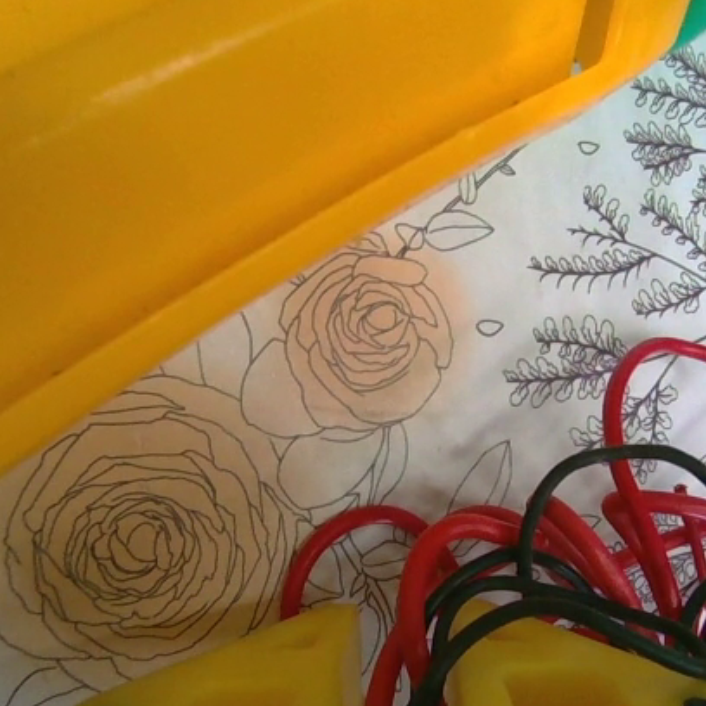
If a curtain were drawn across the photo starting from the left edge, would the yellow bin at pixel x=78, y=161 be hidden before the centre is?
yes
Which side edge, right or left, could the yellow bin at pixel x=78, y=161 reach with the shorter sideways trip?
left
